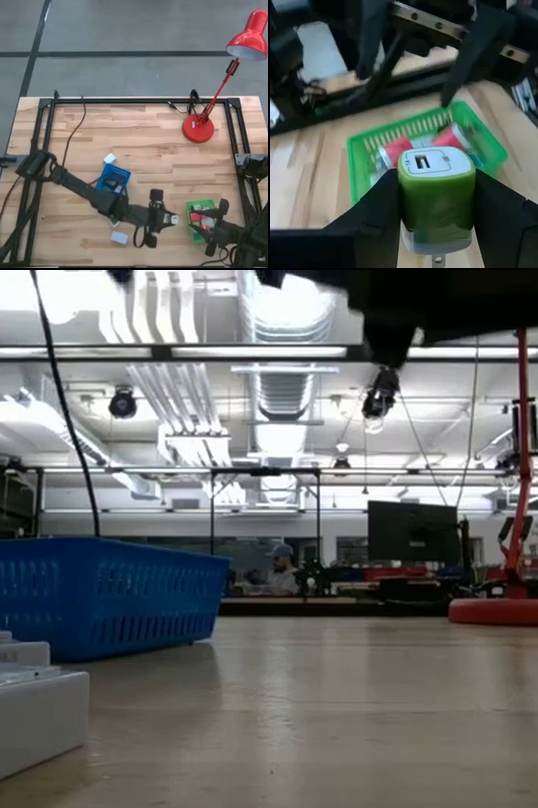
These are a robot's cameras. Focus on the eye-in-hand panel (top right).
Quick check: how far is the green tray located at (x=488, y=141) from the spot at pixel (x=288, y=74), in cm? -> 31.3 centimetres
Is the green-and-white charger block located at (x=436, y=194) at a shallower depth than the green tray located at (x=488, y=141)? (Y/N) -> Y
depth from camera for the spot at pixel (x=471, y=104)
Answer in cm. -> 37.5 centimetres
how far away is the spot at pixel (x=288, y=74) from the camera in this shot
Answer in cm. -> 37.8 centimetres
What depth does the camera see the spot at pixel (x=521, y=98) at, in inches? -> 13.5 inches
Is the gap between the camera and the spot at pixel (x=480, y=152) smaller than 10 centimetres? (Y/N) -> N
